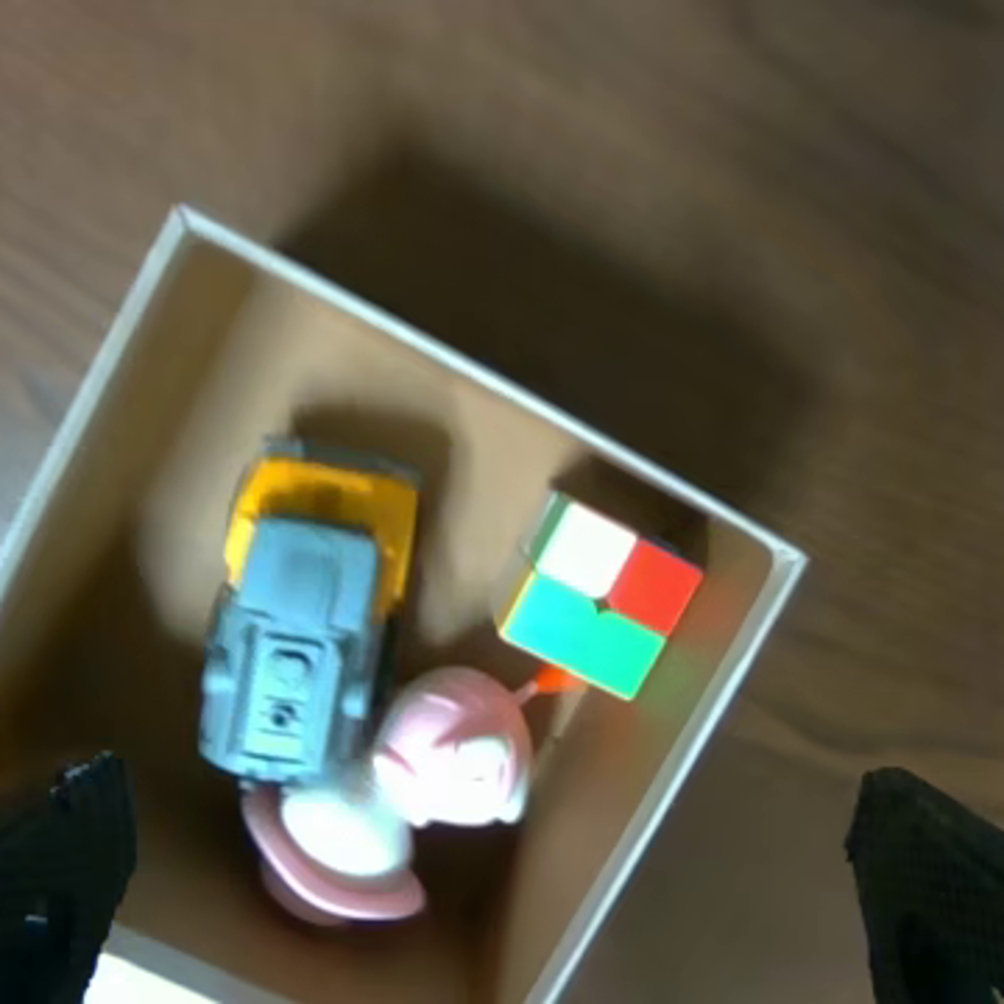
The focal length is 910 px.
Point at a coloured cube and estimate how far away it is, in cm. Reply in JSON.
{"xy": [609, 587], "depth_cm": 28.8}
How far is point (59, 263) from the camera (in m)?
0.31
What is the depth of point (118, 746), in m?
0.34
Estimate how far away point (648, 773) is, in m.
0.26
